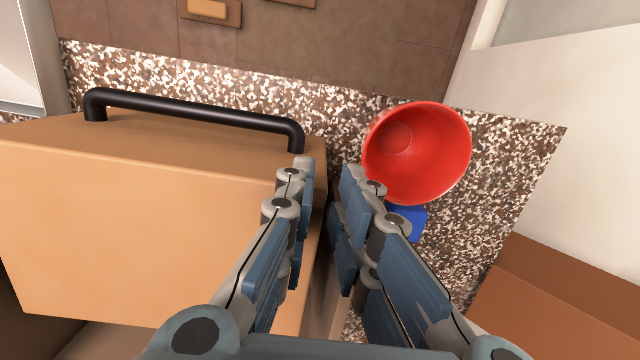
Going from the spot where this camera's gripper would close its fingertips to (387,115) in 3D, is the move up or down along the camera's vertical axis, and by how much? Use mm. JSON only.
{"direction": "up", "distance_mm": 77}

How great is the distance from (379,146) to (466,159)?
0.353 feet

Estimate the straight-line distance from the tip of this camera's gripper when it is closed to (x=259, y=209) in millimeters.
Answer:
50

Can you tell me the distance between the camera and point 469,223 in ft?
1.257

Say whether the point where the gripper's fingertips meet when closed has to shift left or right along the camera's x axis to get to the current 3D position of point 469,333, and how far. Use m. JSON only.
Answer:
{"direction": "right", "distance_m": 0.035}

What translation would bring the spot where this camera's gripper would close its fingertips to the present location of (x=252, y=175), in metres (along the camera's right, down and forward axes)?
(-0.048, -0.020, 0.020)

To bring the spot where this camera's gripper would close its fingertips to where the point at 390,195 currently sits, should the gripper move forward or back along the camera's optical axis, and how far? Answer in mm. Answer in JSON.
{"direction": "forward", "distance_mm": 129}

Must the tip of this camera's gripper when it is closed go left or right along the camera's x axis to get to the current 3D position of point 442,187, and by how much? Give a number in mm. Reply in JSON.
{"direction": "right", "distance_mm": 130}

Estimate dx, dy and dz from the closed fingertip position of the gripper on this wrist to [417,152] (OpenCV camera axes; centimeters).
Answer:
(12.4, -5.2, 17.4)

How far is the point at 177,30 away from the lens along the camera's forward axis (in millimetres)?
1088

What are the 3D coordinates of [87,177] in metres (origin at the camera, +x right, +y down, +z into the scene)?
(-0.153, -0.002, 0.164)

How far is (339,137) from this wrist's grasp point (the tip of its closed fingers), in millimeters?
201

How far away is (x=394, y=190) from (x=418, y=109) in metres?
0.096

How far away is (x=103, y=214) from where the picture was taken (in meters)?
0.175

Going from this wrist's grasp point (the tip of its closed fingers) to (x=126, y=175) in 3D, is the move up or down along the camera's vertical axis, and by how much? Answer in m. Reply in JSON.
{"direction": "up", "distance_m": 0.020}

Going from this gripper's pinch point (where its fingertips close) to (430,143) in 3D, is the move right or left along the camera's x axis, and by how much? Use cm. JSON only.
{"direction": "right", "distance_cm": 13.4}

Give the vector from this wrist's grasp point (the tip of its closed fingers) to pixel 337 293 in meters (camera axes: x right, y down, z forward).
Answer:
(0.011, 0.068, 0.037)

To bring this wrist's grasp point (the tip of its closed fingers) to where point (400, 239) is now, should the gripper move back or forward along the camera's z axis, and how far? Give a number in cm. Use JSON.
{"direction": "back", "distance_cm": 6.0}

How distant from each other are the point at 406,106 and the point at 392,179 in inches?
4.19

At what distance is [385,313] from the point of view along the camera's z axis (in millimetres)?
92
